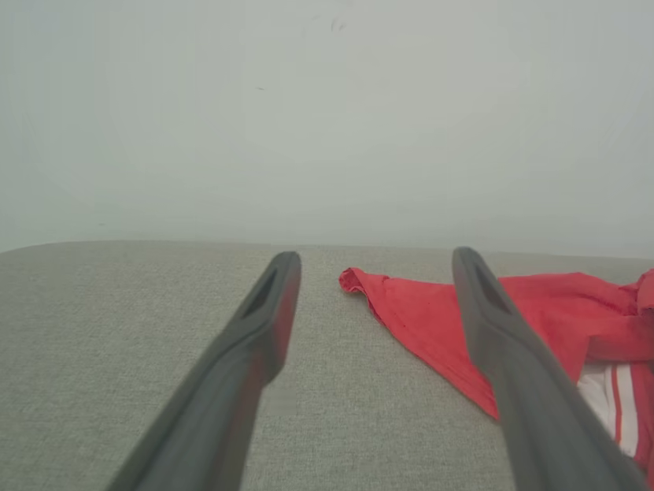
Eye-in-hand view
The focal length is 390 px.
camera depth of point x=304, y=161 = 0.62 metres
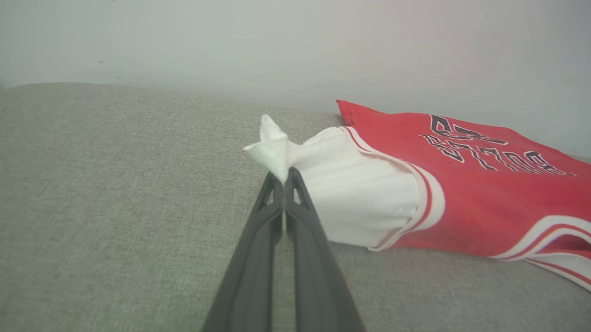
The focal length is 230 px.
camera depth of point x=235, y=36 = 0.38 metres
